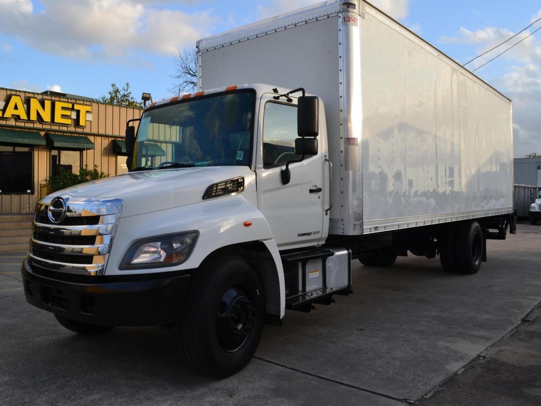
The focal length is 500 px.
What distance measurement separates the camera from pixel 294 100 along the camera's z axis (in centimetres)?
536

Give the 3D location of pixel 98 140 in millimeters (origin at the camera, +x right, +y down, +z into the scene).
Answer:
(-7243, -2626, 20922)

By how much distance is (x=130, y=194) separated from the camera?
3978 millimetres

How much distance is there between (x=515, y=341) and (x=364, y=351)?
1746 mm

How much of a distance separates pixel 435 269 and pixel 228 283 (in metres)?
7.65

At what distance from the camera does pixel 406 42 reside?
6.99m

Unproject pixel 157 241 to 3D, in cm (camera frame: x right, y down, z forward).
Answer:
(-87, 30, 383)

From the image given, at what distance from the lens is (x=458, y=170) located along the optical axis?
863 cm

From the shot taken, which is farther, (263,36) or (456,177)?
(456,177)

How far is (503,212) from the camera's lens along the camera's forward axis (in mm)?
11297

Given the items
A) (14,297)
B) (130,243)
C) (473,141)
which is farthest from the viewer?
(473,141)

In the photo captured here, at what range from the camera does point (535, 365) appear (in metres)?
4.63

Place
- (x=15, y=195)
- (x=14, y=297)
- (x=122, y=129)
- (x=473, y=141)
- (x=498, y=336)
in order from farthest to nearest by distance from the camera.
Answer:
1. (x=122, y=129)
2. (x=15, y=195)
3. (x=473, y=141)
4. (x=14, y=297)
5. (x=498, y=336)

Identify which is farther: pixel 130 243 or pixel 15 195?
pixel 15 195

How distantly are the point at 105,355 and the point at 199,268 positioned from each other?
66.0 inches

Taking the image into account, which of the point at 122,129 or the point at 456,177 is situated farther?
the point at 122,129

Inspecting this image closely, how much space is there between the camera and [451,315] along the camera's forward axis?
656cm

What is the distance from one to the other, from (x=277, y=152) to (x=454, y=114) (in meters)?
4.87

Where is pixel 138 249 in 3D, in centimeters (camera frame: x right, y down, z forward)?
(-101, 36, 380)

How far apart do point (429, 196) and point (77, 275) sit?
5412 millimetres

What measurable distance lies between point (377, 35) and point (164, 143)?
3.02 metres

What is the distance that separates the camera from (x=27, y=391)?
400cm

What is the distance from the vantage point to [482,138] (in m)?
9.98
